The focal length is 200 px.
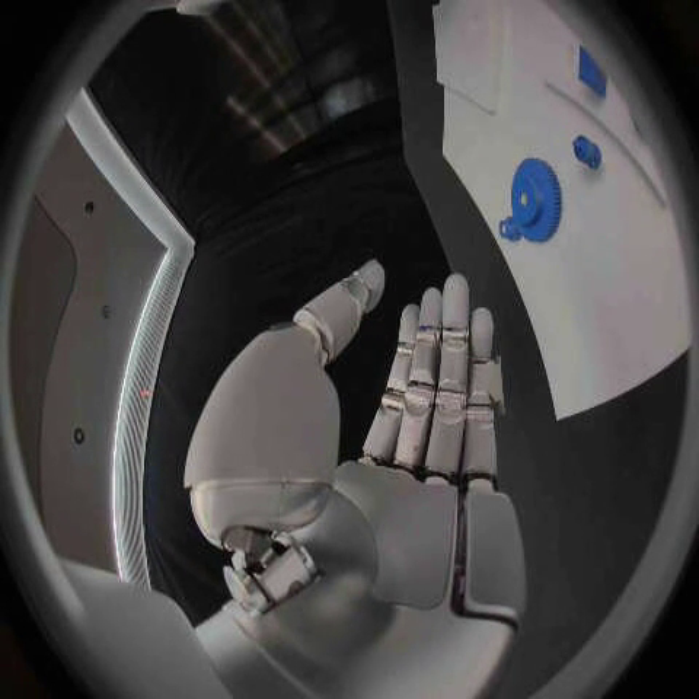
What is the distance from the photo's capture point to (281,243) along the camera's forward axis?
1.211m

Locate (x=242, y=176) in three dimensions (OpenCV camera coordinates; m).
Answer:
(-0.962, -1.218, 1.321)

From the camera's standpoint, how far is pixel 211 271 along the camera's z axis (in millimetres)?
1353

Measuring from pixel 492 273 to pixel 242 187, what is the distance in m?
1.992

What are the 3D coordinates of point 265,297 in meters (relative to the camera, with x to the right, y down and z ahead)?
(-0.507, -0.248, 1.081)

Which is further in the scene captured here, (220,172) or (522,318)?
(220,172)

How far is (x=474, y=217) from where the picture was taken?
250mm

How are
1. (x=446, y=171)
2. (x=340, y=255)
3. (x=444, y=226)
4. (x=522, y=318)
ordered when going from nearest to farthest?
1. (x=522, y=318)
2. (x=446, y=171)
3. (x=444, y=226)
4. (x=340, y=255)

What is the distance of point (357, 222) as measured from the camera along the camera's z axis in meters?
1.089

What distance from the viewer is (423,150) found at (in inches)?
15.74

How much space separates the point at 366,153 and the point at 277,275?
1.003 meters

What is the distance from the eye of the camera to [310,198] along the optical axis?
1.294 meters

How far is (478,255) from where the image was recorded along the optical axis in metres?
0.274

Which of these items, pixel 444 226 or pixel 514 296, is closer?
pixel 514 296

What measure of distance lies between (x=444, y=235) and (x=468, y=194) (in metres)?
0.197

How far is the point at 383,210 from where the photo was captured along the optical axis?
107.1 centimetres

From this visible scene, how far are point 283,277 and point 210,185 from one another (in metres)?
1.235

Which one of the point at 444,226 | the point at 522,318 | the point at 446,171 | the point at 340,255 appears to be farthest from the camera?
the point at 340,255

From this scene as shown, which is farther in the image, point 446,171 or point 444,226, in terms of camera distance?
point 444,226

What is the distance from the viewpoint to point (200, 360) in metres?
1.067

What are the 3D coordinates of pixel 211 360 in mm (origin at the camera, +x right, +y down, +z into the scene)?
(-864, 47, 1040)

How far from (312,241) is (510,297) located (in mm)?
1144

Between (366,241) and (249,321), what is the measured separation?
754mm
